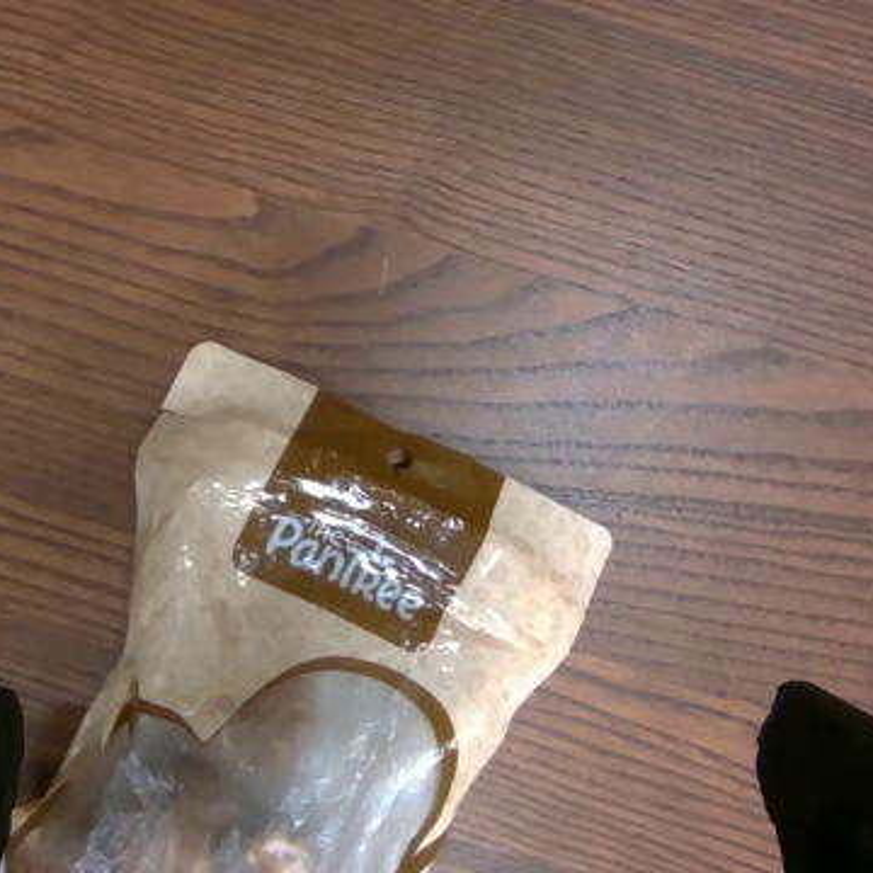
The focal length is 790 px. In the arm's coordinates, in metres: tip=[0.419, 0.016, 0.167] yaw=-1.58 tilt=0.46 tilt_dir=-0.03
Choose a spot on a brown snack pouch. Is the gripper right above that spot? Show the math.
Brown snack pouch: at (364, 585)
Spot straight below the gripper: (372, 549)
Gap right in the image ≈ -0.003 m
Gap up in the image ≈ -0.011 m
Image right, in the arm's axes = (cos(yaw), sin(yaw)) = (cos(-1.58), sin(-1.58)) = (-0.009, -1.000)
Image up, in the arm's axes = (-sin(yaw), cos(yaw)) = (1.000, -0.009)
Move = gap right * image right + gap up * image up = -0.003 * (-0.009, -1.000) + (-0.011) * (1.000, -0.009) = (-0.011, 0.003) m
Target = tip + move = (0.419, 0.016) + (-0.011, 0.003) = (0.408, 0.019) m
Distance to move = sqrt((-0.011)^2 + 0.003^2) = 0.011 m
Lined up (within 0.02 m)? 0.011 < 0.02, so yes
